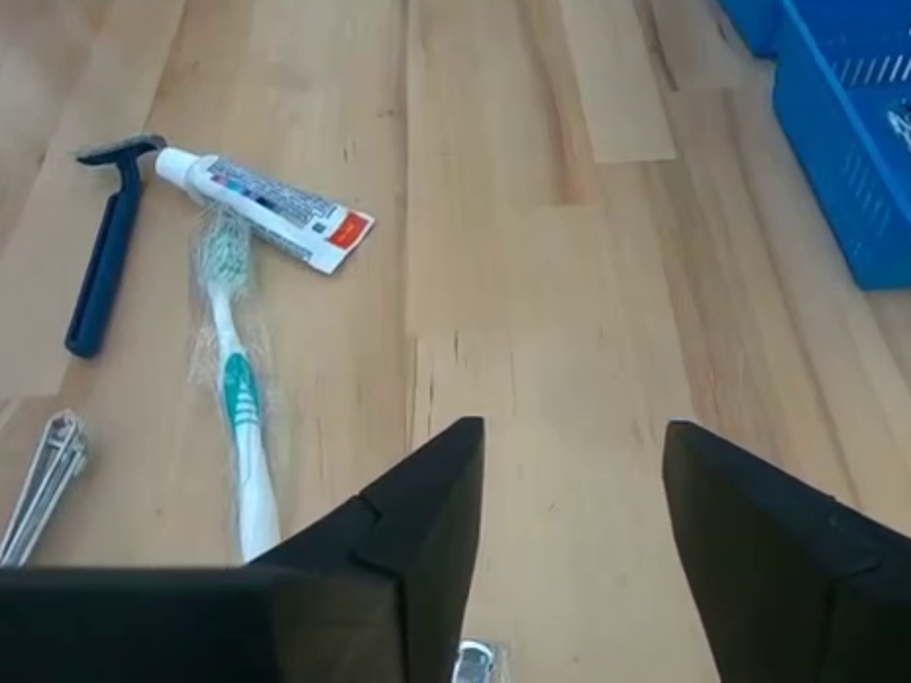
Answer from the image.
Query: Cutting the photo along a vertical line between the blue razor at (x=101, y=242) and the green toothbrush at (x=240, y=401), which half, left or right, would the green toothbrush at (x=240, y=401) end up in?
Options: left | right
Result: right
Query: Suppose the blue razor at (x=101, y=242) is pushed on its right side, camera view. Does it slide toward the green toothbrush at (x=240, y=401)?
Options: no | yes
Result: no
